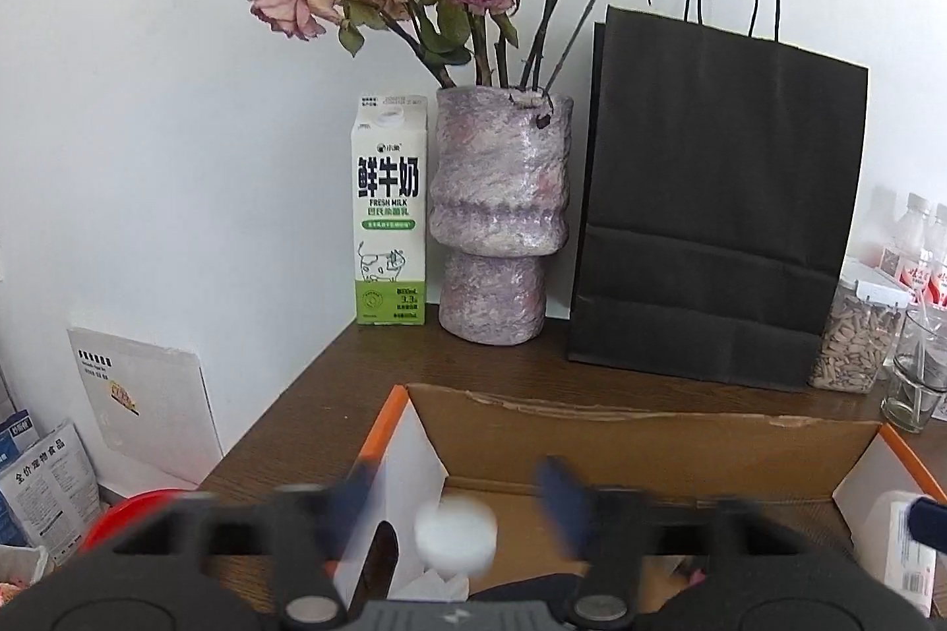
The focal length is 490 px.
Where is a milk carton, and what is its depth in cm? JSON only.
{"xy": [390, 124], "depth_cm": 43.4}
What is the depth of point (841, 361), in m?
0.40
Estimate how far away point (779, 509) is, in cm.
27.3
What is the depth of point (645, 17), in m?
0.33
